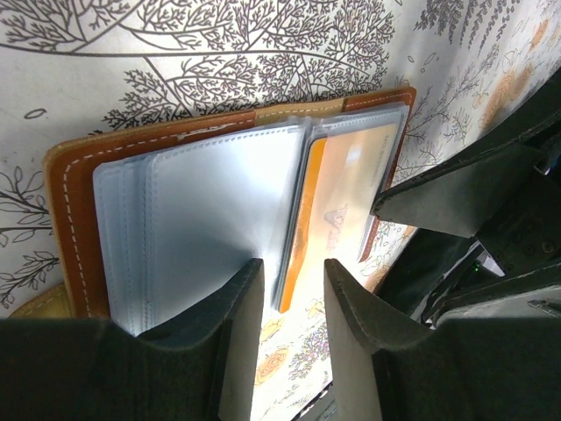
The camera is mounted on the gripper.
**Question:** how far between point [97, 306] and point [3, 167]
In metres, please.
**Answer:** 0.044 m.

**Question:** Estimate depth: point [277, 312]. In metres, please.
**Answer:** 0.195 m.

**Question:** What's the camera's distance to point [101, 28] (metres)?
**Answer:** 0.080 m.

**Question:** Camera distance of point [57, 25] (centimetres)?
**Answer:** 7.5 cm.

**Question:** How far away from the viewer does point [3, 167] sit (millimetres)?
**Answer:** 80 mm.

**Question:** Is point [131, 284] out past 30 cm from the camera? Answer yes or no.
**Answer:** No.

